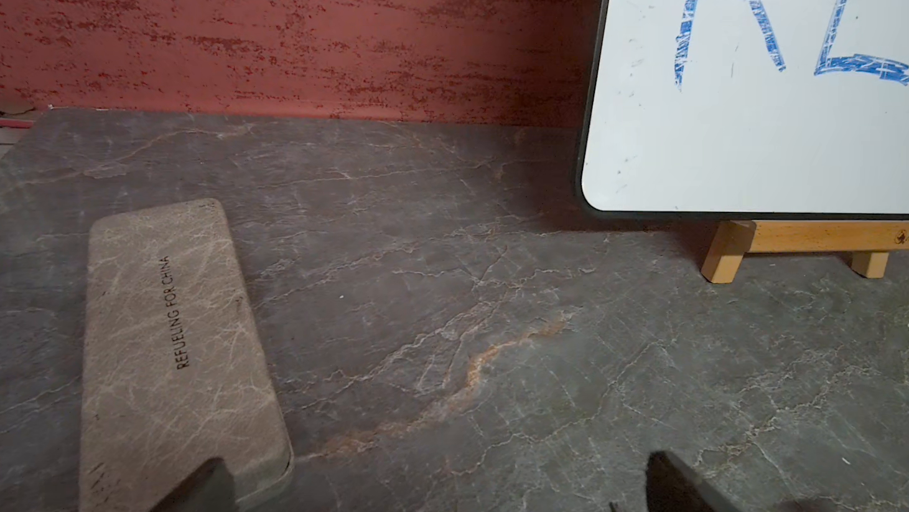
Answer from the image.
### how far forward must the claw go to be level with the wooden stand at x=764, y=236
18.6 centimetres.

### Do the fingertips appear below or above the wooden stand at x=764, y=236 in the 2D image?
Below.

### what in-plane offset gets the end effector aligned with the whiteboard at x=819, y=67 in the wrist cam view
24.9 centimetres to the right / 5.7 centimetres up.

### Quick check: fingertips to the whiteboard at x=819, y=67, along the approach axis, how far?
22.9 centimetres.

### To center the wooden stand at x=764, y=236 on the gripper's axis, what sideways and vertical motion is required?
21.6 centimetres to the right / 3.7 centimetres down.

